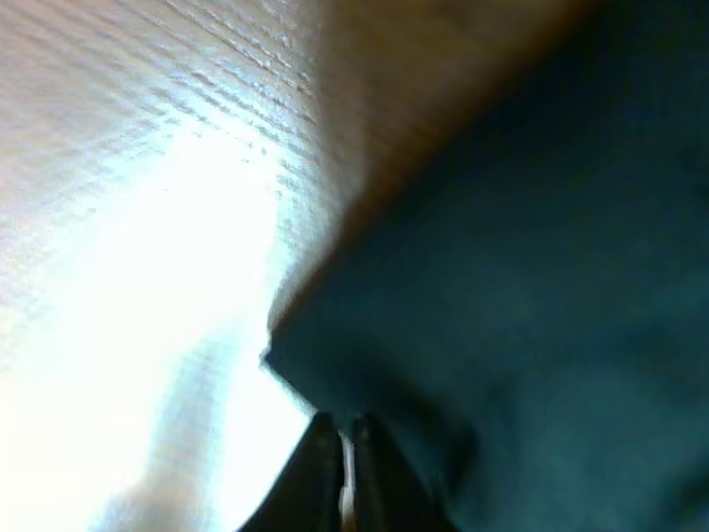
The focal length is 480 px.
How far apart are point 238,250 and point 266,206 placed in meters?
0.016

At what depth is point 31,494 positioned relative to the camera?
0.602ft

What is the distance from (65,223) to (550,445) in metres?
0.174

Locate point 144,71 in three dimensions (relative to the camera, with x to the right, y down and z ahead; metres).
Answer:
(-0.052, -0.048, 0.117)

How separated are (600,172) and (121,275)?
0.138 meters

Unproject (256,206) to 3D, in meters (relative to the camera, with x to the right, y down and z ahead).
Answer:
(-0.027, -0.017, 0.133)

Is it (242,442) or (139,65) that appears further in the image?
(242,442)

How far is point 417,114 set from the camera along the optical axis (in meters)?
0.123

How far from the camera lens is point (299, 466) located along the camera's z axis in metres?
0.069

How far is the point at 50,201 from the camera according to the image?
0.131 m

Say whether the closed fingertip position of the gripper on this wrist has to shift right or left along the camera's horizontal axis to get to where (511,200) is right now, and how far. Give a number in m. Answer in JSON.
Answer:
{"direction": "right", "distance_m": 0.045}

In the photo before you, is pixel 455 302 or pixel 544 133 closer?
pixel 544 133

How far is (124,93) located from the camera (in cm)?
11.9

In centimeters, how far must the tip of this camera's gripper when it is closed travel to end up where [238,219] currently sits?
6.8

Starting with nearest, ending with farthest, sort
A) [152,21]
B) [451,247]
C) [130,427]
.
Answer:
1. [152,21]
2. [451,247]
3. [130,427]

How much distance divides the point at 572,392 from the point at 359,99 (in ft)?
0.389

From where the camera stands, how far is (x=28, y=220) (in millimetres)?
133

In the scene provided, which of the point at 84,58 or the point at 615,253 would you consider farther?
the point at 615,253

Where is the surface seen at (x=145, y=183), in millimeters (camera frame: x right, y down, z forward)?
(-57, -22, 129)

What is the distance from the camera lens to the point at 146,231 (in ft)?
0.445

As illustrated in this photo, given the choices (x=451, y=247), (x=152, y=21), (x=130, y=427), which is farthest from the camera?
(x=130, y=427)

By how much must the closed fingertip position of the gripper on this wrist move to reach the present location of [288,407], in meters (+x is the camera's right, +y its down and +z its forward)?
(-0.021, 0.015, 0.072)

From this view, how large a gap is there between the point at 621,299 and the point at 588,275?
15mm

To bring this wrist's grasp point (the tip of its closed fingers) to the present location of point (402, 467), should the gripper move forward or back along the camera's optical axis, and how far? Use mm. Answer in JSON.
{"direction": "back", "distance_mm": 26}

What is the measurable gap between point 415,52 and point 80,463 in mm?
182

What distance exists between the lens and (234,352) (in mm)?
156

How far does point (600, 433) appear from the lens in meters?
0.170
